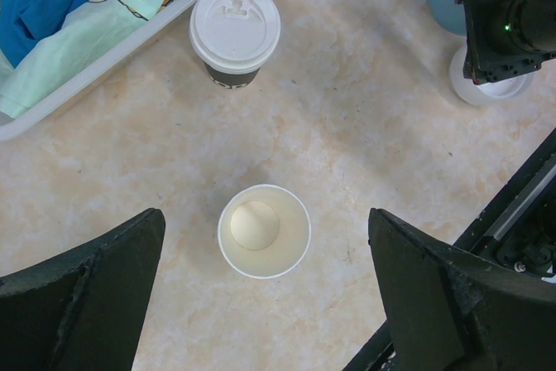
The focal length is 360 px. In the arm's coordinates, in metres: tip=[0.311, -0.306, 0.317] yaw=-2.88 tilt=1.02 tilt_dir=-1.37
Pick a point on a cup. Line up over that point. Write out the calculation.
Cup: at (265, 219)
Going straight down, the gripper lands at: (239, 224)
Error right in the picture ≈ 0.033 m
Error up in the picture ≈ 0.006 m
Picture right, in the arm's axes = (cos(yaw), sin(yaw)) = (cos(-2.88), sin(-2.88)) = (-0.966, -0.259)
Picture up, in the arm's axes = (-sin(yaw), cos(yaw)) = (0.259, -0.966)
Move = error right × picture right + error up × picture up = 0.033 × (-0.966, -0.259) + 0.006 × (0.259, -0.966) = (-0.030, -0.014) m
Goal = tip + move = (0.311, -0.306) + (-0.030, -0.014) = (0.281, -0.320) m
Distance to move = √((-0.030)² + (-0.014)²) = 0.033 m
Lined up already (within 0.02 m)? 0.033 ≥ 0.02, so no
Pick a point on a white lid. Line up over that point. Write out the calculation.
White lid: at (236, 19)
Going straight down, the gripper lands at: (239, 224)
Error right in the picture ≈ -0.010 m
Error up in the picture ≈ 0.193 m
Picture right, in the arm's axes = (cos(yaw), sin(yaw)) = (cos(-2.88), sin(-2.88)) = (-0.966, -0.259)
Picture up, in the arm's axes = (-sin(yaw), cos(yaw)) = (0.259, -0.966)
Move = error right × picture right + error up × picture up = -0.010 × (-0.966, -0.259) + 0.193 × (0.259, -0.966) = (0.060, -0.184) m
Goal = tip + move = (0.311, -0.306) + (0.060, -0.184) = (0.371, -0.490) m
Distance to move = √(0.060² + (-0.184)²) = 0.194 m
Lined up already (within 0.02 m)? 0.194 ≥ 0.02, so no
